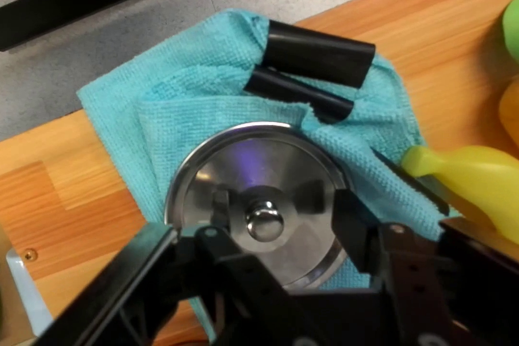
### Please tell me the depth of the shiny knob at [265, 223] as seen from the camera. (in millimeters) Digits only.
175

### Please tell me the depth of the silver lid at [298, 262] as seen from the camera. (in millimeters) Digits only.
189

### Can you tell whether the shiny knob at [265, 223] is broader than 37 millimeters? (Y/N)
N

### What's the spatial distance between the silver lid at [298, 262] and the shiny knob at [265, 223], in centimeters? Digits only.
3.2

